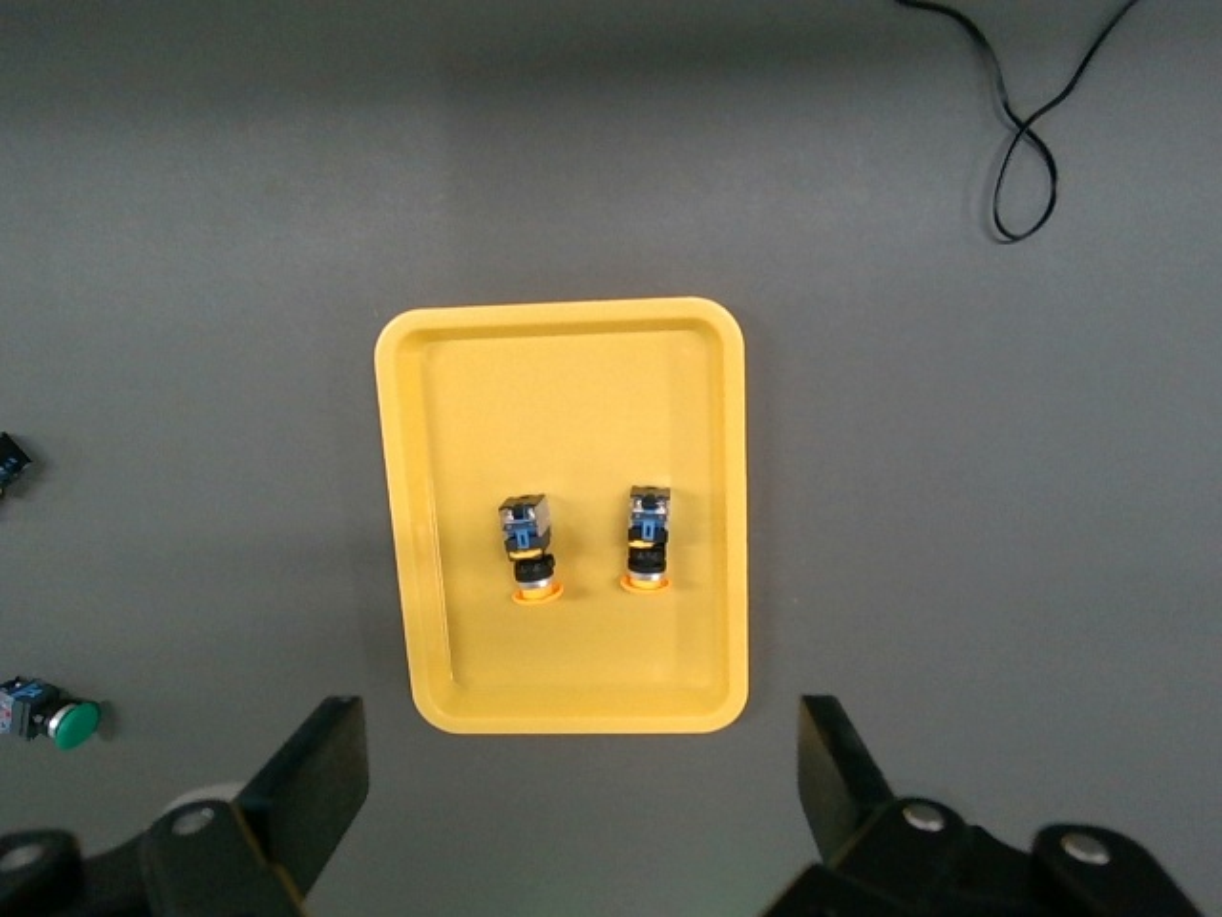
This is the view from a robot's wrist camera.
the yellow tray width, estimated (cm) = 26
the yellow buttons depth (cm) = 54
